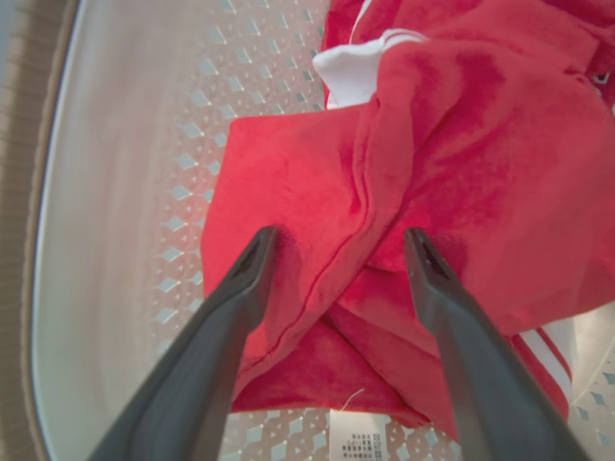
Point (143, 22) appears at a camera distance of 96 mm.
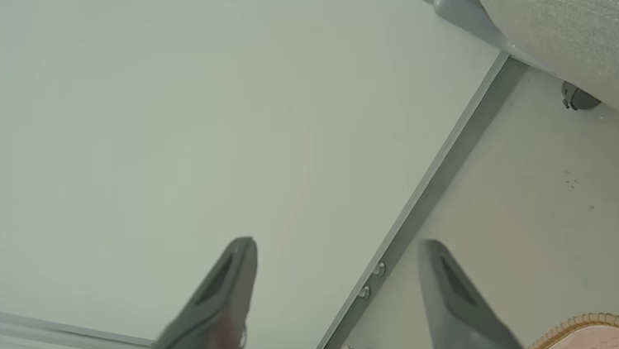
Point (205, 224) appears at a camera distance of 862 mm.
